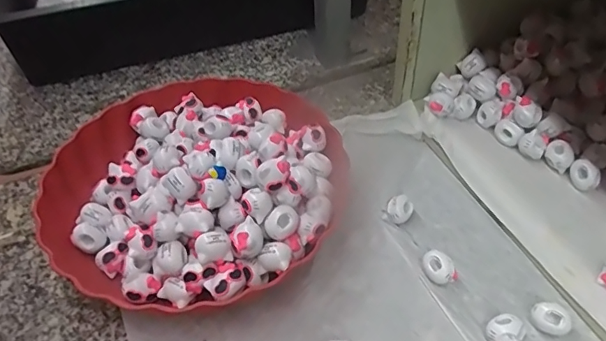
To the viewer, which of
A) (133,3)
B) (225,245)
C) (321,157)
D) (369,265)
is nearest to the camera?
(225,245)

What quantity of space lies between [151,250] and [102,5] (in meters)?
0.287

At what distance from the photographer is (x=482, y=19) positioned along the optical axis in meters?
0.468

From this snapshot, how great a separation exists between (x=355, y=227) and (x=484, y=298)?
0.110 metres

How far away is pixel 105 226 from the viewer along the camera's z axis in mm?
404

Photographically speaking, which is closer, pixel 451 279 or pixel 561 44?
pixel 451 279

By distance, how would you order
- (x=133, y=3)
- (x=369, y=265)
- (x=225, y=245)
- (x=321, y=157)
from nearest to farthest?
(x=225, y=245) < (x=369, y=265) < (x=321, y=157) < (x=133, y=3)

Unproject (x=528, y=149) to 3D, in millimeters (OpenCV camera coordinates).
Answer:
(193, -18, 425)

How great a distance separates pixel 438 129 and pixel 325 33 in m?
0.172

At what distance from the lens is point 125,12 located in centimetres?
53.2

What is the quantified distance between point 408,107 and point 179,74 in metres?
0.268

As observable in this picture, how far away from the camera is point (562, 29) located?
472mm

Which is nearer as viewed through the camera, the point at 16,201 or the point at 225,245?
the point at 225,245

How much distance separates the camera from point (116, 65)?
58.3 centimetres

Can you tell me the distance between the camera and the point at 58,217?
39.7 centimetres

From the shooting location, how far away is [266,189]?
359 millimetres

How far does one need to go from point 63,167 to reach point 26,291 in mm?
104

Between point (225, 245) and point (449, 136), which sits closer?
point (225, 245)

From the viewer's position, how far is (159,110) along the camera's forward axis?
0.480 metres

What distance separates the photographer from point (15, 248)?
421mm

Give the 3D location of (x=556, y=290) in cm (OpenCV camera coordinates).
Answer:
(18.8, 8.9, 36.9)

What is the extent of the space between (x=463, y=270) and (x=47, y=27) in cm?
47.1

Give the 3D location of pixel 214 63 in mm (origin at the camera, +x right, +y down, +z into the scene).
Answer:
(-104, -127, 586)
